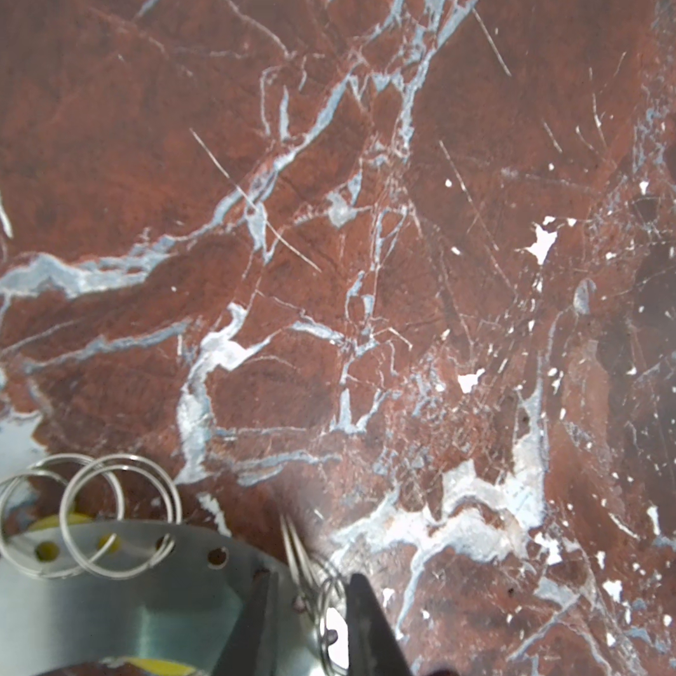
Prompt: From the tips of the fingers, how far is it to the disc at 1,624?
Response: 0.062 m

